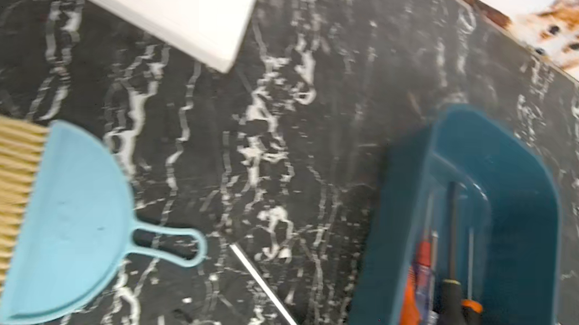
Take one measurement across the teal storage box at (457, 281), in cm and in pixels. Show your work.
True size: about 17.4 cm
Edges: (362, 268), (556, 295)
Size in pixels = sqrt((556 - 362)^2 + (295 - 268)^2) = 196 px
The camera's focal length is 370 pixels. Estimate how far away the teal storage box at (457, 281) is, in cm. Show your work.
Distance = focal length * true size / size in pixels = 370 * 17.4 / 196 = 32.8 cm
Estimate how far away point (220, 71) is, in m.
0.309
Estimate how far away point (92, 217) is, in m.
0.246
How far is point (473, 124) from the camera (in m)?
0.330
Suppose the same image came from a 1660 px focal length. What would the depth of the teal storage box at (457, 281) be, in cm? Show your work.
Distance = focal length * true size / size in pixels = 1660 * 17.4 / 196 = 147.4 cm
